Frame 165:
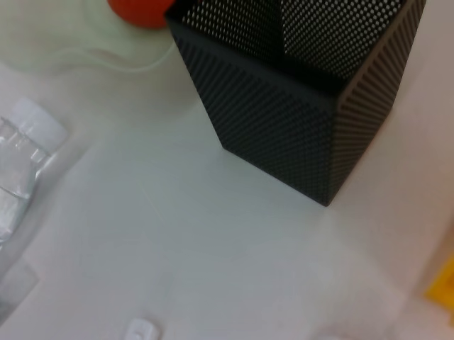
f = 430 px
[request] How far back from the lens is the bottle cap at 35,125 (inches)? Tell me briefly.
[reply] About 11.5 inches.
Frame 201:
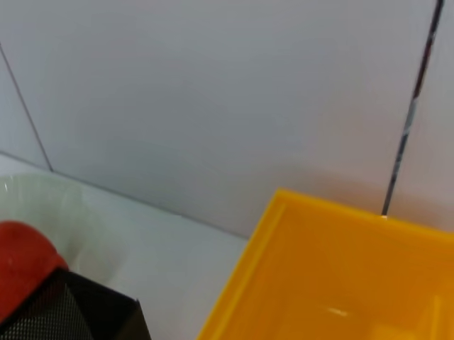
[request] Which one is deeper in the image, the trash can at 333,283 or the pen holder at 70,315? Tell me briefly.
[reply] The trash can, by depth.
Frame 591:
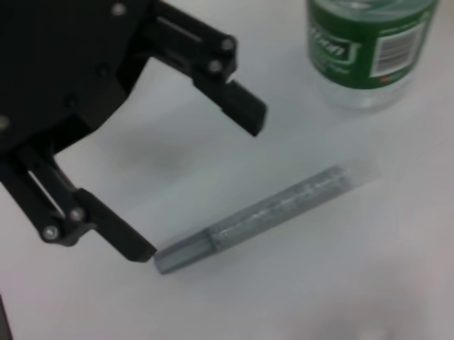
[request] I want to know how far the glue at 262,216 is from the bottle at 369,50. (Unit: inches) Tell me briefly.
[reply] Approximately 3.8 inches.
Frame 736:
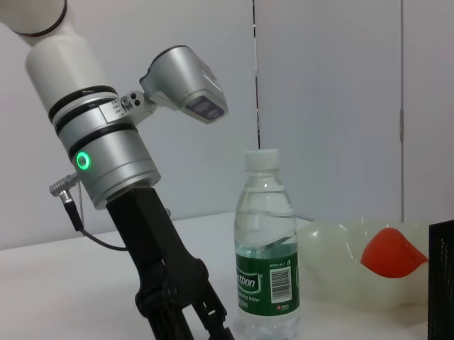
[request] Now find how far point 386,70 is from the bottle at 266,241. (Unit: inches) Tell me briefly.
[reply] Close to 16.3 inches.
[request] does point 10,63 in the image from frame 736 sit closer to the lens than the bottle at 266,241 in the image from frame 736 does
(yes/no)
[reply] no
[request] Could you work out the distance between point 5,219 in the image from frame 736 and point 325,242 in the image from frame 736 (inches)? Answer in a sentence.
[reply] That's roughly 22.9 inches.
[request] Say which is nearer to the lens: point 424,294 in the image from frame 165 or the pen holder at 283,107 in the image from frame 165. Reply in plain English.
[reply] Should be the pen holder at 283,107 in the image from frame 165.
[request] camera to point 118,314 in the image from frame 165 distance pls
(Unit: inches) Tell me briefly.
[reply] Estimated at 9.1 inches.
